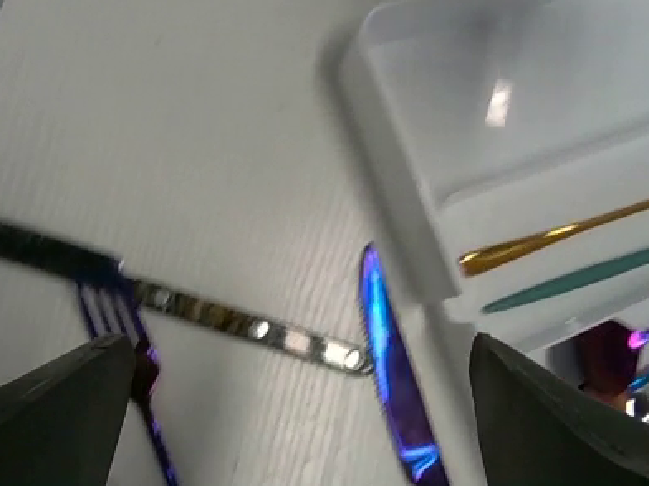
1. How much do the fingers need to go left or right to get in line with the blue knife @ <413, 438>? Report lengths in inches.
Roughly 1.9 in right for the blue knife @ <413, 438>.
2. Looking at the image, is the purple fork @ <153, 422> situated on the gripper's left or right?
Left!
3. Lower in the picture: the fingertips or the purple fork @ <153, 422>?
The purple fork @ <153, 422> is lower in the picture.
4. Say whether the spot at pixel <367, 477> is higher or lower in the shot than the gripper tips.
The spot at pixel <367, 477> is lower in the shot.
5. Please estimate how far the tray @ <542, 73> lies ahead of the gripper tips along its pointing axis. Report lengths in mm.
231 mm or so.
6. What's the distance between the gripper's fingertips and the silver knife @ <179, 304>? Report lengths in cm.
The gap is 15.5 cm.
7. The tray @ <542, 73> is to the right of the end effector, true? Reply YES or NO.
YES
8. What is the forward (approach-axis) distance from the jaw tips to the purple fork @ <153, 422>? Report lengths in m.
0.049 m forward.
